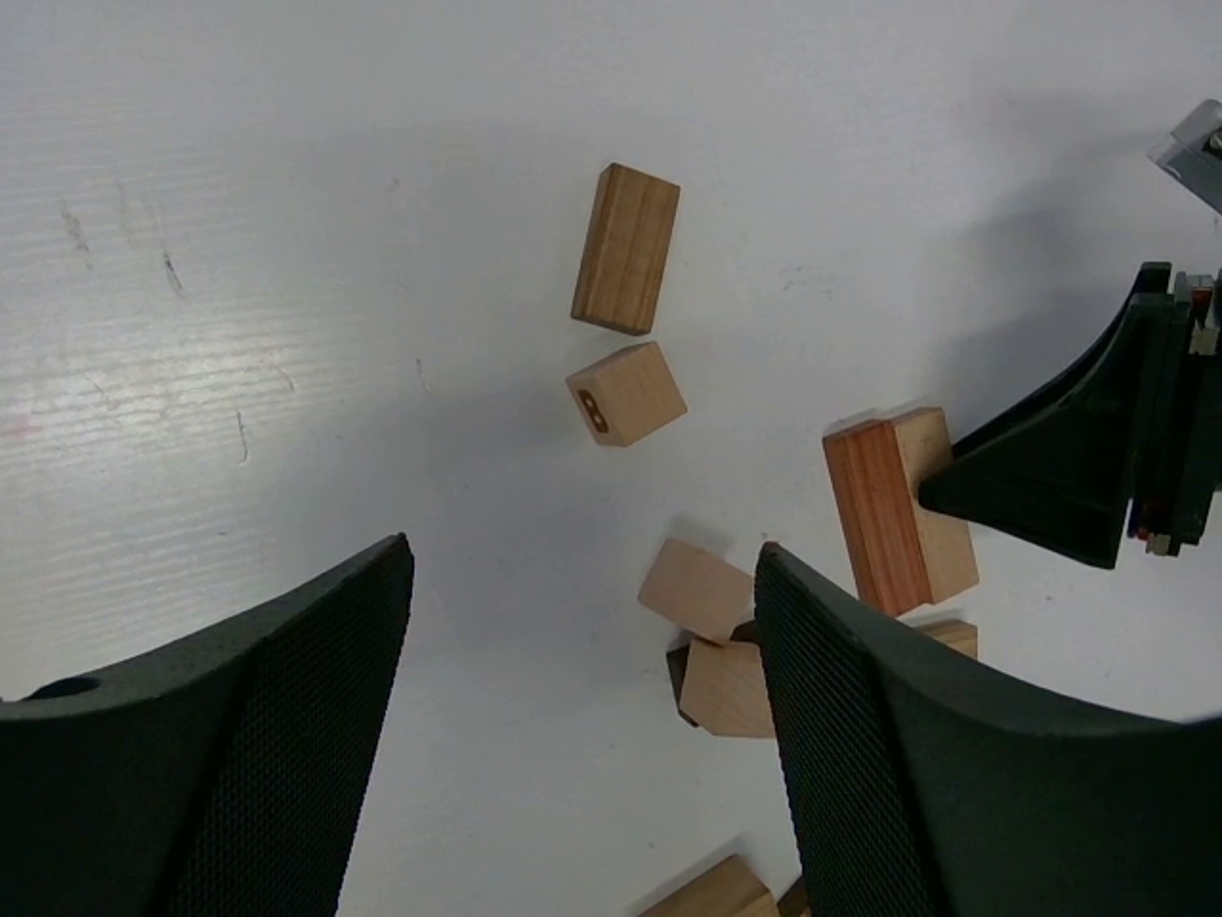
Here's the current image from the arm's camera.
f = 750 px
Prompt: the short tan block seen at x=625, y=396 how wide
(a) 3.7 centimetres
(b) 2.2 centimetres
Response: (a) 3.7 centimetres

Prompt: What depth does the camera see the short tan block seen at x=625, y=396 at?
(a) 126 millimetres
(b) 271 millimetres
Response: (b) 271 millimetres

